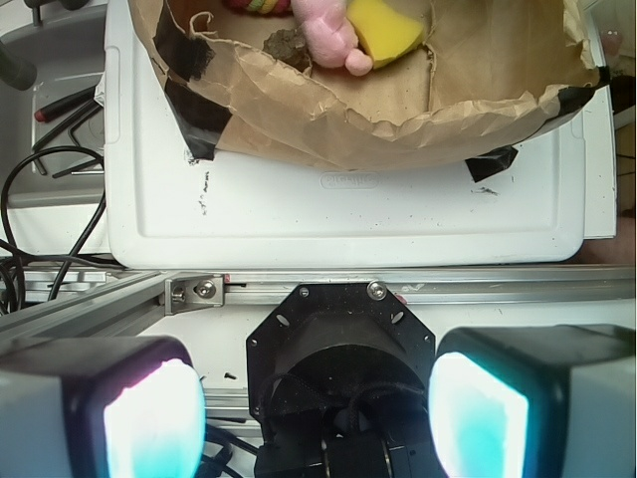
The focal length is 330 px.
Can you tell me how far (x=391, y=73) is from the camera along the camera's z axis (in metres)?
0.276

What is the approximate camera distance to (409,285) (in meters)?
0.284

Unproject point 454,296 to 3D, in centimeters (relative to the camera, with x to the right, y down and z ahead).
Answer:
(13.2, 4.6, 28.2)

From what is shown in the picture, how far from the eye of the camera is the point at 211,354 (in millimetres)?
292

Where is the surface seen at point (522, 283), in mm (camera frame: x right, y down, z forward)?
(193, 35, 279)

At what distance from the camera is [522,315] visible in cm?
27.8

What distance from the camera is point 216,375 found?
29.1cm

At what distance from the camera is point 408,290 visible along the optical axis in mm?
284

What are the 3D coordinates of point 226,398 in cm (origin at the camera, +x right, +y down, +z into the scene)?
(-6.8, 13.9, 29.0)

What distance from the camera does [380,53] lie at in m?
0.261

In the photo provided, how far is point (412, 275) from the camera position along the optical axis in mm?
283

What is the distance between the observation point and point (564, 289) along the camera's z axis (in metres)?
0.276
